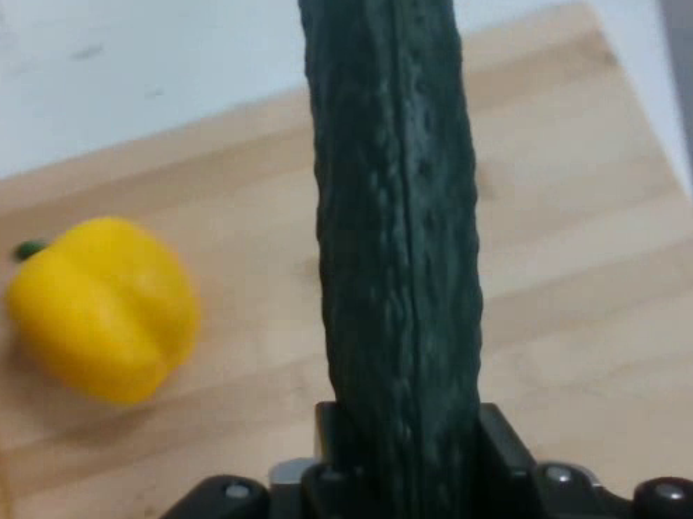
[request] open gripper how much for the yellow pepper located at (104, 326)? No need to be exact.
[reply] 77 millimetres
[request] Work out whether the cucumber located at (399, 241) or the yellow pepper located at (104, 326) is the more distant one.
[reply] The yellow pepper
